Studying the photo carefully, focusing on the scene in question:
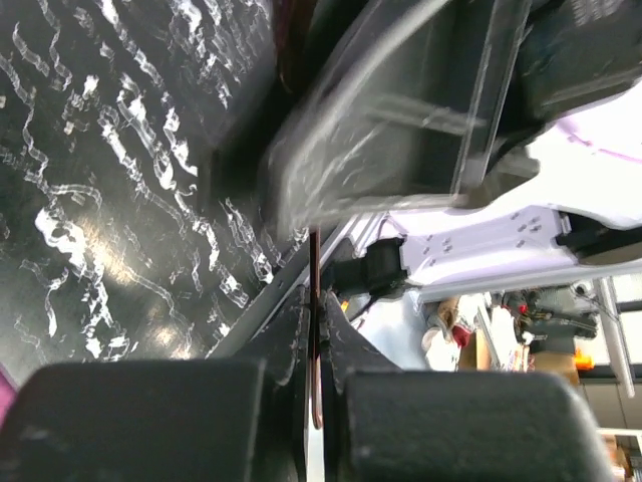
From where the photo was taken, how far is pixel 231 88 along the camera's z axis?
54.5 centimetres

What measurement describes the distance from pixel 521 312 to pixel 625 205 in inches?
50.17

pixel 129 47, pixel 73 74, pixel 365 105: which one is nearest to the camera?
pixel 365 105

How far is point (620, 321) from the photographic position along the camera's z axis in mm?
925

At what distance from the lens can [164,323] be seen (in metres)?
0.386

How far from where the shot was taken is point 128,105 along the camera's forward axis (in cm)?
40.3

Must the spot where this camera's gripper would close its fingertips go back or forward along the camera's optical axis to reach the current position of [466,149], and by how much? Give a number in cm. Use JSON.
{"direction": "back", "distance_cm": 3.5}

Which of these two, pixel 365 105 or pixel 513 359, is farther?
pixel 513 359

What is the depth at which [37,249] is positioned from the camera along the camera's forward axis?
1.008ft

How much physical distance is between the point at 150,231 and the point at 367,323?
0.348 metres

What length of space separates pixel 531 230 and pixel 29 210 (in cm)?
49.8

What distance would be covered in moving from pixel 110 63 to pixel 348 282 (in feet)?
1.352

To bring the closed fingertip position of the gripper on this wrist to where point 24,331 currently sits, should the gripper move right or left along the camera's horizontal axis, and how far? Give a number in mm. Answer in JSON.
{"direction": "left", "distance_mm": 221}

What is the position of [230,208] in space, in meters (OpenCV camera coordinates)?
(-0.116, -0.046, 0.493)

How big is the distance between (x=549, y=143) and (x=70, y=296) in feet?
1.268

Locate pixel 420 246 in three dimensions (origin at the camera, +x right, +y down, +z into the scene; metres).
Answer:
(0.134, 0.002, 0.535)

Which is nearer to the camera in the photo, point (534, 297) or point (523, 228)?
point (523, 228)

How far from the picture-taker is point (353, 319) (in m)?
0.106

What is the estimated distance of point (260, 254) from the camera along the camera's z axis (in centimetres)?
52.3

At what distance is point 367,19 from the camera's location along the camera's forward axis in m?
0.081

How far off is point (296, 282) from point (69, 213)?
1.029 feet

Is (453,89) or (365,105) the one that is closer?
(365,105)

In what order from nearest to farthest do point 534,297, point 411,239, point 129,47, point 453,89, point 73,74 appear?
1. point 453,89
2. point 73,74
3. point 129,47
4. point 411,239
5. point 534,297

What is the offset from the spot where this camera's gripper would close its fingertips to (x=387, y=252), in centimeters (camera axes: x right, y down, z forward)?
(9.6, -0.8, 41.8)

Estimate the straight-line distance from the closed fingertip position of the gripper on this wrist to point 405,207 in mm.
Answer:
59

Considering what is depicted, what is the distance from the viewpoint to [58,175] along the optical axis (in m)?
0.332

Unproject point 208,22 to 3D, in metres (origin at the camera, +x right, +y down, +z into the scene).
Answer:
(-0.157, -0.305, 0.532)
